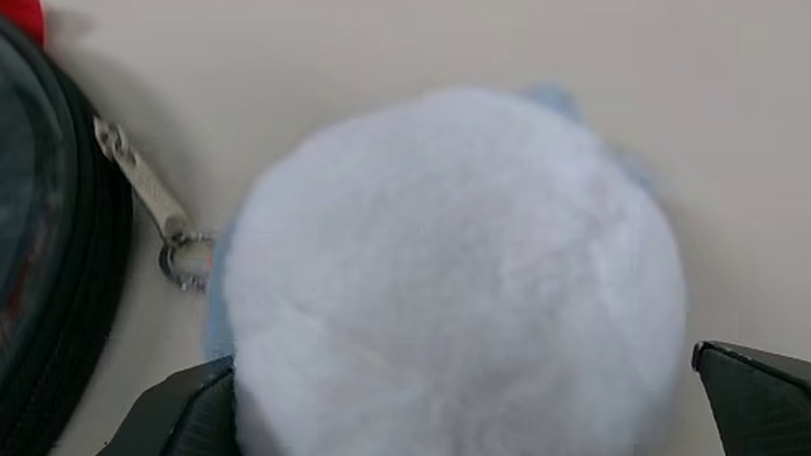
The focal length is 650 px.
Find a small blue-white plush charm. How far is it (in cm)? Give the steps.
Position in the image: (449, 292)
Opposite edges: (237, 394), (683, 332)
Span in pixels = √((683 − 237)² + (394 − 332)²) = 450 px
Real span ≈ 6.6 cm
Depth = focal length × real span ÷ span in pixels = 650 × 6.6 ÷ 450 = 9.5 cm
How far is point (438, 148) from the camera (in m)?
0.10
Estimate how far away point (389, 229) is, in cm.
9.0
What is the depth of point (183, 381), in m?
0.08
